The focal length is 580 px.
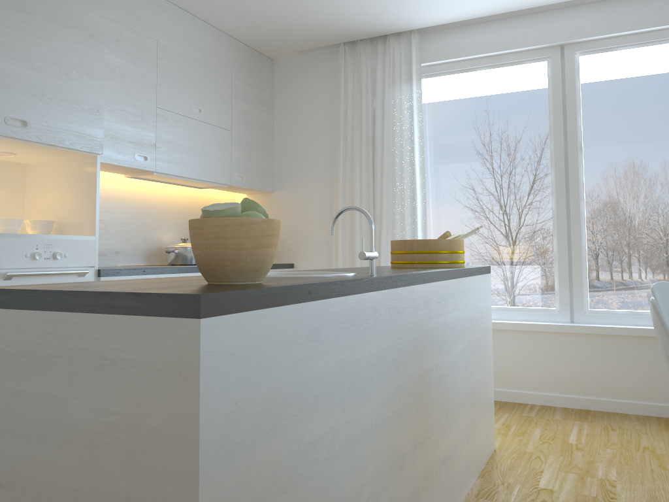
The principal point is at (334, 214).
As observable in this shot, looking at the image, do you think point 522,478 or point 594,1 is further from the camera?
point 594,1

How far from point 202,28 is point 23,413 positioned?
351 cm

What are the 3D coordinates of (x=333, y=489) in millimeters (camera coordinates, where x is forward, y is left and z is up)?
(1330, 2, -633)

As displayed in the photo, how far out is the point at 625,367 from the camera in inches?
145

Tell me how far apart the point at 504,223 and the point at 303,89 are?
6.49ft

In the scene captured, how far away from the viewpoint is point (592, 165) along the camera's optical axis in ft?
12.9

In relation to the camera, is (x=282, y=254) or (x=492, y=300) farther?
(x=282, y=254)

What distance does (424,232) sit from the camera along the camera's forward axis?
4.29 metres

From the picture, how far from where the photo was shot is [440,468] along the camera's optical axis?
211 cm

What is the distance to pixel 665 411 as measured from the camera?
140 inches

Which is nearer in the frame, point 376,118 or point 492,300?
point 492,300

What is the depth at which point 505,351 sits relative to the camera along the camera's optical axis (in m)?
4.02

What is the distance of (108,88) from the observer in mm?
3347

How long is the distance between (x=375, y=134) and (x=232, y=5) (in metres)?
1.39

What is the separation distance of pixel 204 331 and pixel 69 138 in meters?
2.28

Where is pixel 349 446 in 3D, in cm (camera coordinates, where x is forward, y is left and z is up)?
(141, -4, -57)

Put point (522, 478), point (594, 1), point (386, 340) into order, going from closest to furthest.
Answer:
point (386, 340) → point (522, 478) → point (594, 1)

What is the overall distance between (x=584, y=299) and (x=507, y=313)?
0.51m

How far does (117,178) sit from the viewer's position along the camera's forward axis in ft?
12.8

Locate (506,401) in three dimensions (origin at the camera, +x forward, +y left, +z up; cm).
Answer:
(398, -119, -129)

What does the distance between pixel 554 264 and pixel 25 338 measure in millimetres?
3565

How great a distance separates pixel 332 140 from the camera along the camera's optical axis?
15.4ft

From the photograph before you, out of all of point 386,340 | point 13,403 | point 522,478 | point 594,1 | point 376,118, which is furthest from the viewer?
point 376,118
